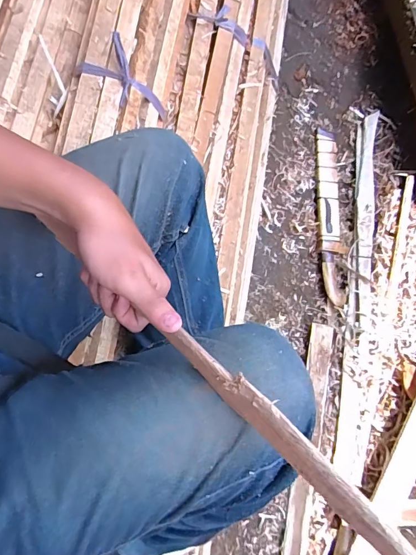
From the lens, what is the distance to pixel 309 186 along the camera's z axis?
3.470 feet

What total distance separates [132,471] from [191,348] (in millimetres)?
97

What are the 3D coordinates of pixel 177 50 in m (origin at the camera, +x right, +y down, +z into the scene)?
(-0.058, -0.430, 0.752)

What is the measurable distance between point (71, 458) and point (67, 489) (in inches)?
0.81

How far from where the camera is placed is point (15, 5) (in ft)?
2.15

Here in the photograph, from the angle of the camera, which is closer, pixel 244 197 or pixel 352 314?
pixel 244 197

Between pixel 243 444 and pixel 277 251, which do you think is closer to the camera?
pixel 243 444

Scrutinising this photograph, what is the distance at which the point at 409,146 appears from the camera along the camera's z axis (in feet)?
3.71

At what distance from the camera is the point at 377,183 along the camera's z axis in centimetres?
108.0

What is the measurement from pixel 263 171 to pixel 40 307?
647 millimetres

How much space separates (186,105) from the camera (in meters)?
0.72

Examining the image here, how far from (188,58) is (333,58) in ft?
1.88

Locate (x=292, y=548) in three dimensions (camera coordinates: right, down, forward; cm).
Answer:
(18.7, 60.5, 90.0)

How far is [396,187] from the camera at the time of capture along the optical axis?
1.07 meters

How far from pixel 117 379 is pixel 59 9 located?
0.66m

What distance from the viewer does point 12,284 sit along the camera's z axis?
1.304 ft

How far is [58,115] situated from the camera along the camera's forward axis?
0.61 m

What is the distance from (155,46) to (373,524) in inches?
26.80

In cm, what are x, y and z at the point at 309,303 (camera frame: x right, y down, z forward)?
(25.9, 6.7, 102.8)

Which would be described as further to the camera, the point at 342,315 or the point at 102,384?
the point at 342,315

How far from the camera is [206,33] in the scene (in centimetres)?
75.0

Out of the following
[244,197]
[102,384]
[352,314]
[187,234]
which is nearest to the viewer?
[102,384]

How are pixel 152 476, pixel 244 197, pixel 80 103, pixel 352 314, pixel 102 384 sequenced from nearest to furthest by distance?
1. pixel 152 476
2. pixel 102 384
3. pixel 80 103
4. pixel 244 197
5. pixel 352 314
